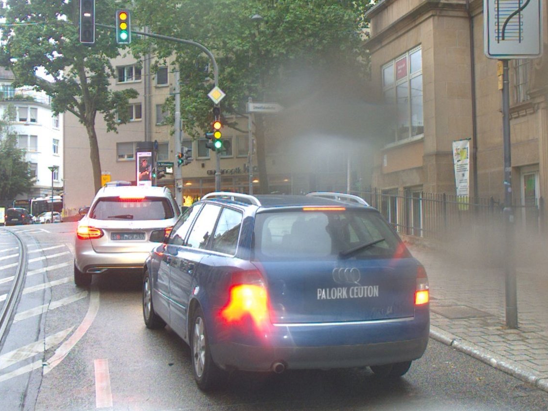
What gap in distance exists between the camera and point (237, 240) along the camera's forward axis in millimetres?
6734

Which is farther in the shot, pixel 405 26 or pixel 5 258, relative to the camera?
pixel 405 26

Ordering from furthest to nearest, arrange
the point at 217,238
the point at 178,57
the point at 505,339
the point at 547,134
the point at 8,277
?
the point at 178,57
the point at 547,134
the point at 8,277
the point at 505,339
the point at 217,238

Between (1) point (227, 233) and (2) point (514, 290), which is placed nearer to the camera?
(1) point (227, 233)

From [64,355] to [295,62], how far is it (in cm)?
4589

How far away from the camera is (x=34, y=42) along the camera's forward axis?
48.4 meters

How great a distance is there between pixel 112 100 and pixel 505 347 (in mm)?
48141

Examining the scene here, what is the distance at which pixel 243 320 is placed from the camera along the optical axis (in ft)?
17.6

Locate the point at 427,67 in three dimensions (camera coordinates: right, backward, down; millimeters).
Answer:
(3605, -18394, -3082)

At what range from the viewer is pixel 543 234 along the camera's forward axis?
633 inches

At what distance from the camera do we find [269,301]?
17.5 feet

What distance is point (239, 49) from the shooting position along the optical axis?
4246 centimetres

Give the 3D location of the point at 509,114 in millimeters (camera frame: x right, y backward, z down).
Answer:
(5001, -16750, -1857)

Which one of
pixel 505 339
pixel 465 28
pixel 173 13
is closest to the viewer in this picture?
pixel 505 339

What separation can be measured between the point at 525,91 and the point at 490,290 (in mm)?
7087

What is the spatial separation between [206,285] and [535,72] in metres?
10.5

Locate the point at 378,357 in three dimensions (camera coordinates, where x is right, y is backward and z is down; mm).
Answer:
(725, -5497, 1005)

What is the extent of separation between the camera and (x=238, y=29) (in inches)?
1789

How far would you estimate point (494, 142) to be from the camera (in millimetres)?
17551

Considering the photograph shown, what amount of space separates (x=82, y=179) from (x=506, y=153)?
171ft

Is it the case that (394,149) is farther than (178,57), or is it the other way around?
(178,57)

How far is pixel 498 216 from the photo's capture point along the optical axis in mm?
16637

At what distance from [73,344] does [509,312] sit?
4775 mm
